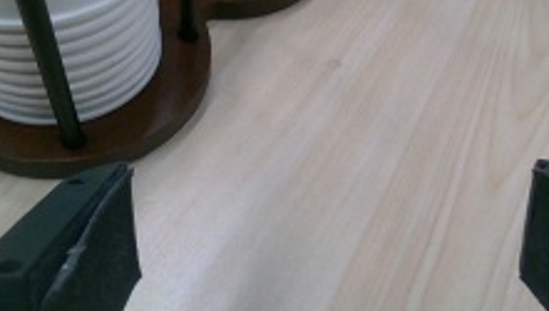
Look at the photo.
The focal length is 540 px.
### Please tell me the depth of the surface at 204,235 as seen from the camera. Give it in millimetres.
181 mm

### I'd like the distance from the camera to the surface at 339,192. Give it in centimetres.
19.6 cm

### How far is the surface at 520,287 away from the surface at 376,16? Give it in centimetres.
13.7 cm

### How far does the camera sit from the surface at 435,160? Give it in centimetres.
21.0 cm

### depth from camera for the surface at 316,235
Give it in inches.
7.3 in

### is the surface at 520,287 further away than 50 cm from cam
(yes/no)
No

